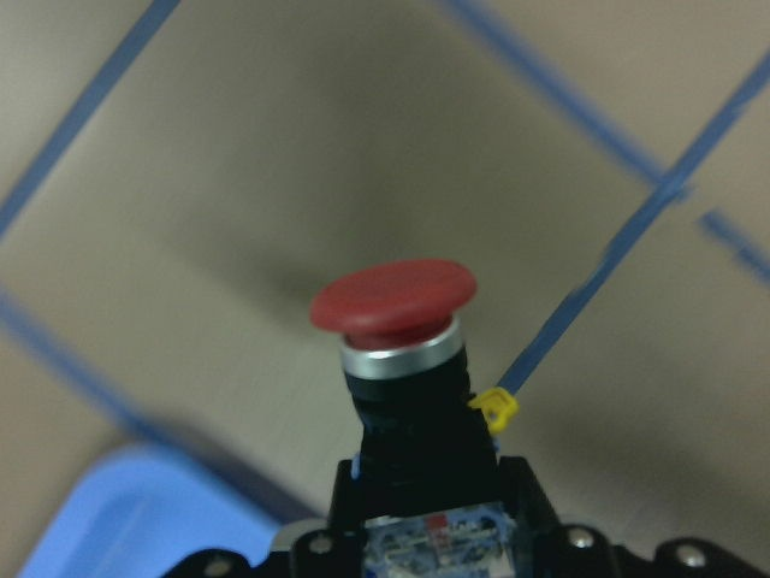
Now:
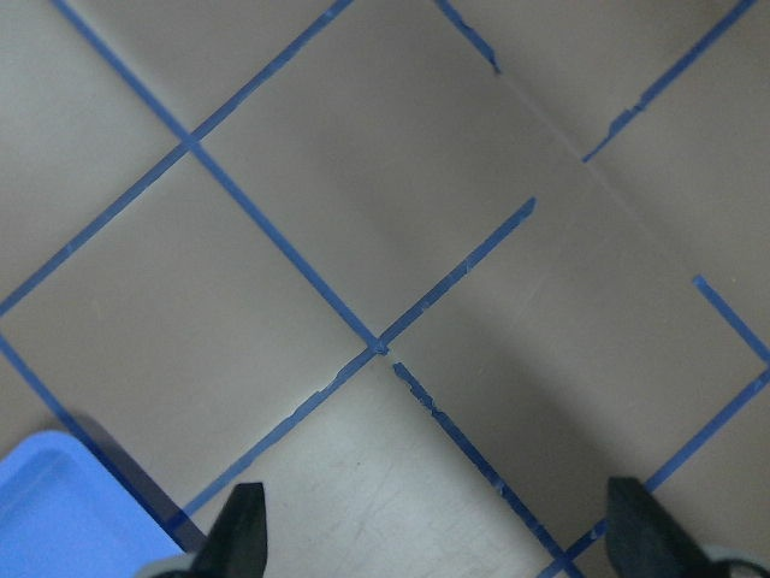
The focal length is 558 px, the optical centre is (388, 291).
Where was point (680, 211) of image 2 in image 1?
out of view
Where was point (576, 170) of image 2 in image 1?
out of view
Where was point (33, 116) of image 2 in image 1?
out of view
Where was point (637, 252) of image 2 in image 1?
out of view
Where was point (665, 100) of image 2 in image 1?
out of view
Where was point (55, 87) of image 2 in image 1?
out of view
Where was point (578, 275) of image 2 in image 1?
out of view
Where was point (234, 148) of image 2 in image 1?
out of view
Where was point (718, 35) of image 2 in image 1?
out of view
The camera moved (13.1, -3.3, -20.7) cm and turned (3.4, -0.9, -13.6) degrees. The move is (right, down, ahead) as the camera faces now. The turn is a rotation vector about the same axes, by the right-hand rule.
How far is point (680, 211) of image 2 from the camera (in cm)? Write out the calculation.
Same point in image 1: out of view, so can't triangulate
Depth by eye ≈ 47.6 cm
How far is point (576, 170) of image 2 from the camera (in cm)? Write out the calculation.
Same point in image 1: out of view, so can't triangulate
Depth by eye ≈ 47.8 cm
